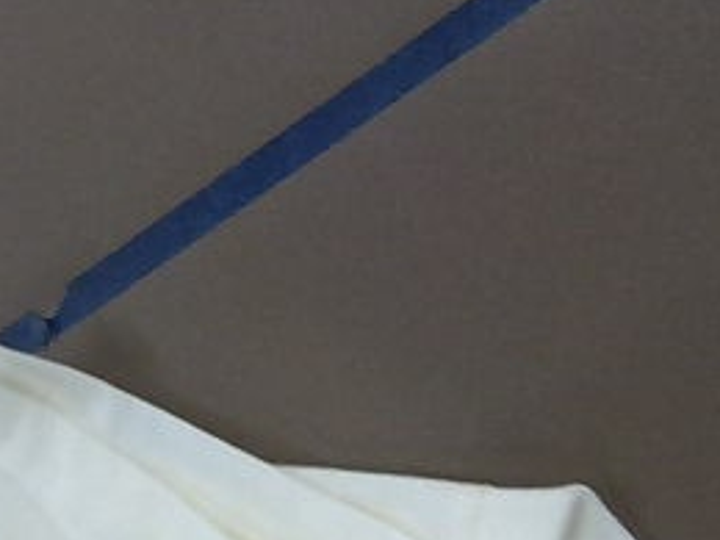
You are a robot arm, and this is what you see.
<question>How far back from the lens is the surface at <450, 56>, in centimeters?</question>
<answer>29.2 centimeters</answer>
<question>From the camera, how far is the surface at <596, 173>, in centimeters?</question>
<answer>28.1 centimeters</answer>
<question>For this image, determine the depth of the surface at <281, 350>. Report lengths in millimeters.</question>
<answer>306 millimeters</answer>
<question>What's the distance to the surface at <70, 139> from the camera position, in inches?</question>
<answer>12.8 inches</answer>
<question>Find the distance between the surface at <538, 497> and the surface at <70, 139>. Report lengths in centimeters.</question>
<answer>14.6 centimeters</answer>
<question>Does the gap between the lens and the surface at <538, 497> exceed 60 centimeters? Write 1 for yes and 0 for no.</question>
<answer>0</answer>
